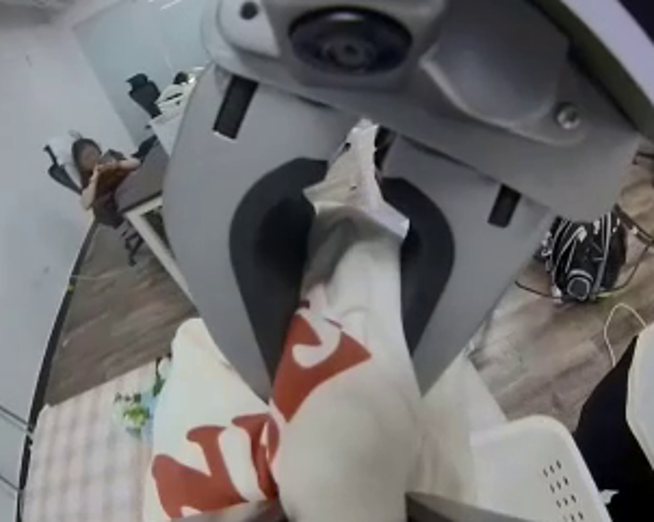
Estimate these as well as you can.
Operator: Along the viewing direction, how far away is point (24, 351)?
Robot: 65.5in, roughly.
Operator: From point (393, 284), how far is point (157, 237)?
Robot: Around 66.3in, point to point.
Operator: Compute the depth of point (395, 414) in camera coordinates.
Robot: Estimated at 3.8in.
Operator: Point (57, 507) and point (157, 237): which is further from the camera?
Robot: Point (157, 237).
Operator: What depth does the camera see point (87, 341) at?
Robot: Roughly 77.1in.
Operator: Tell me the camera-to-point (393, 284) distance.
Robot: Approximately 3.8in.
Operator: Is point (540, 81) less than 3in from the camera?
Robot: yes
